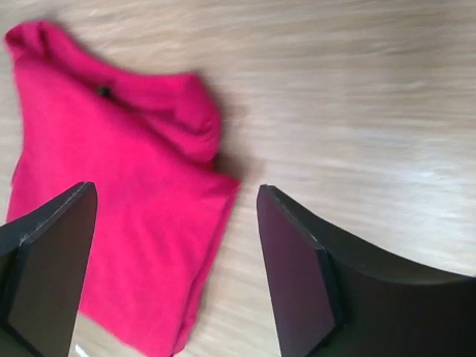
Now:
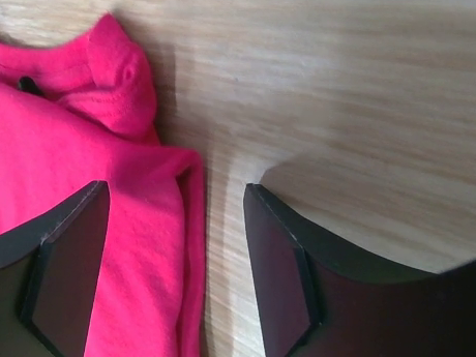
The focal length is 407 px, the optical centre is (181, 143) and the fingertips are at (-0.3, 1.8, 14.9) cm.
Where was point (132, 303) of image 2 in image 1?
[166, 265]
